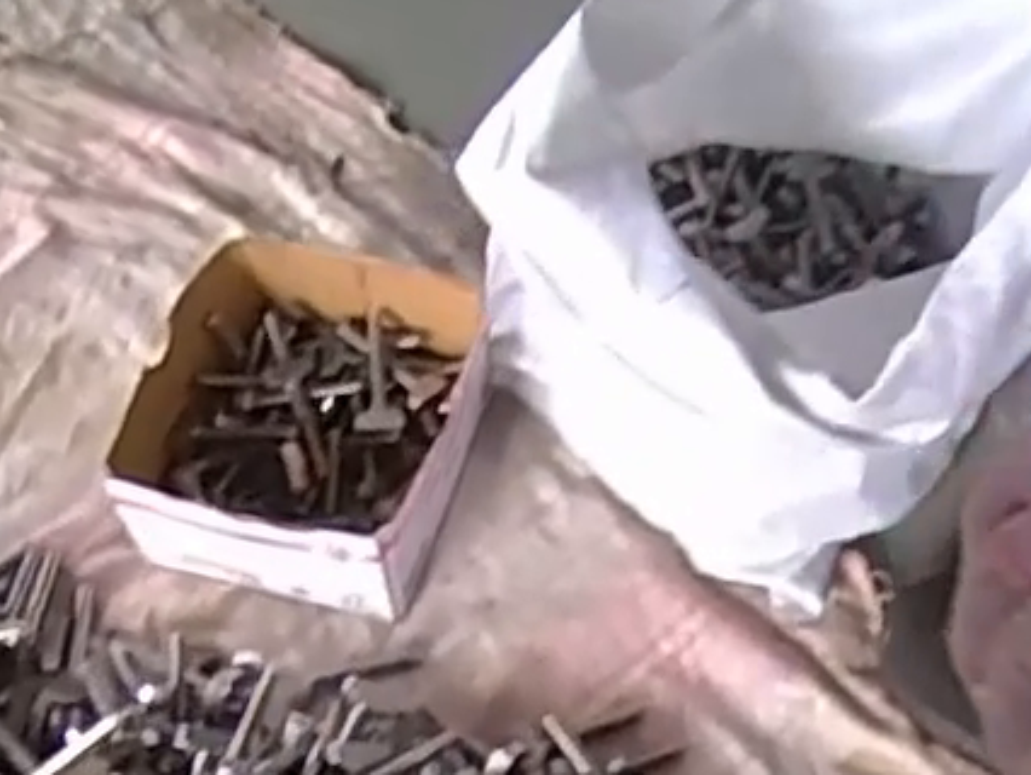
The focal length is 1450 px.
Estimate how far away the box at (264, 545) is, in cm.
69.4
